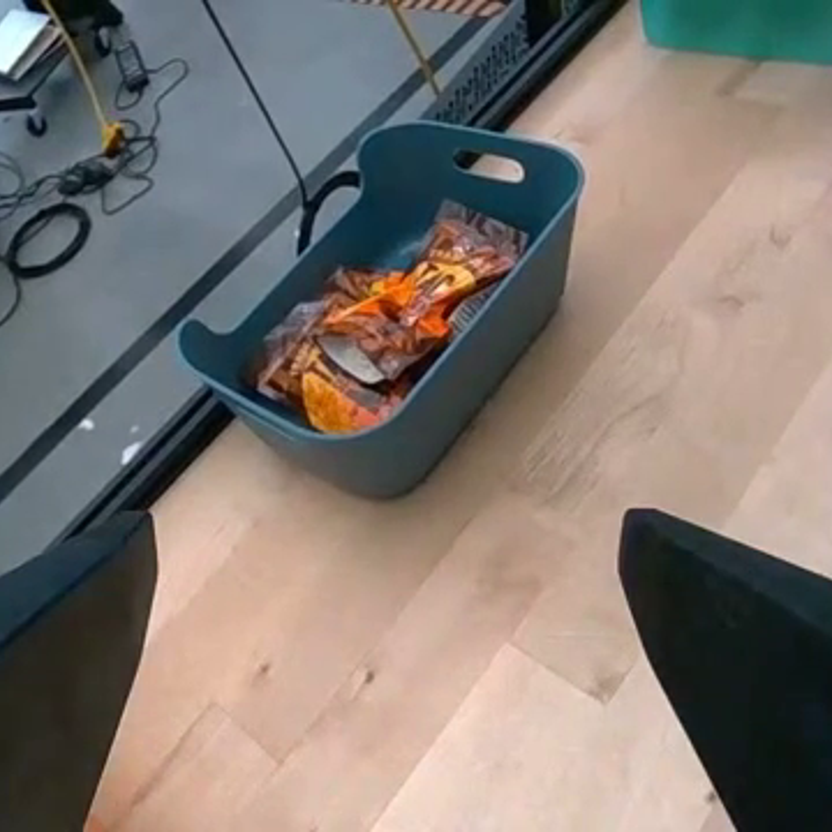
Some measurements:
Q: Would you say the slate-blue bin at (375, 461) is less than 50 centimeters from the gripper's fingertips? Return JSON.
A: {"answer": true}
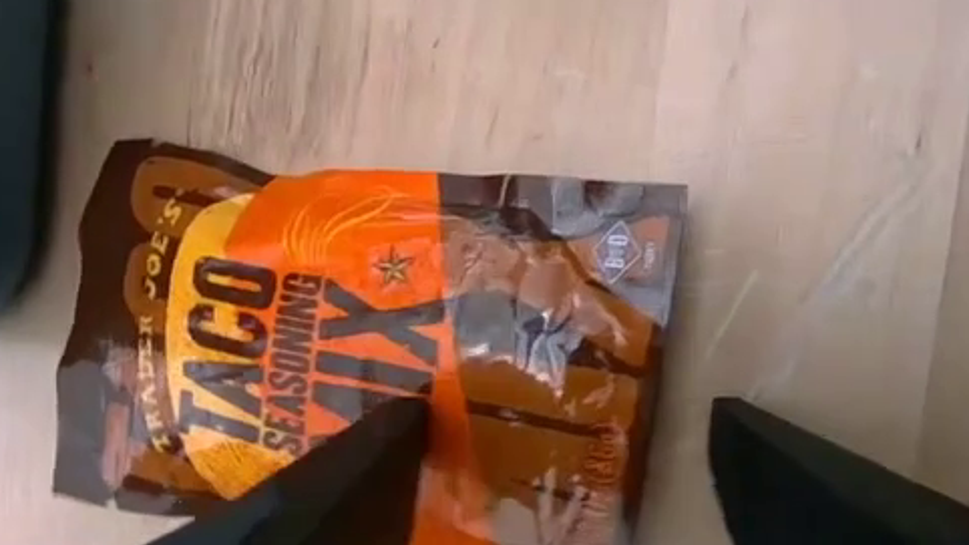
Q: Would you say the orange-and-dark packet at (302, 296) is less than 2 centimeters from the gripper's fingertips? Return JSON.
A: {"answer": false}
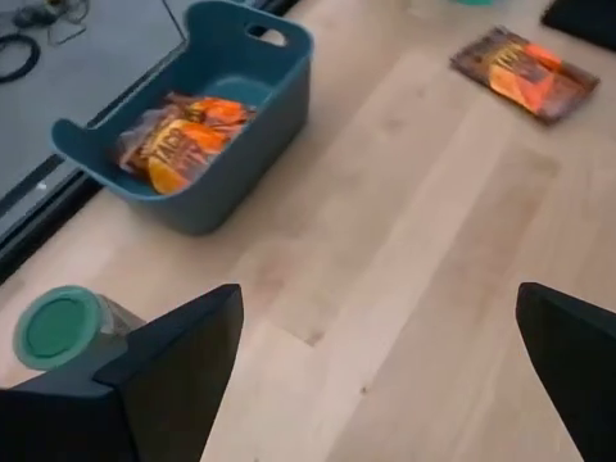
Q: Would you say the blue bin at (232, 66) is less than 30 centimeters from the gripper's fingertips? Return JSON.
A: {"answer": false}
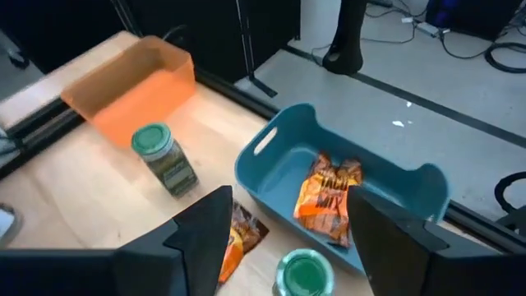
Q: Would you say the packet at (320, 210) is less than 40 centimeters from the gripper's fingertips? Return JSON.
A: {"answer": true}
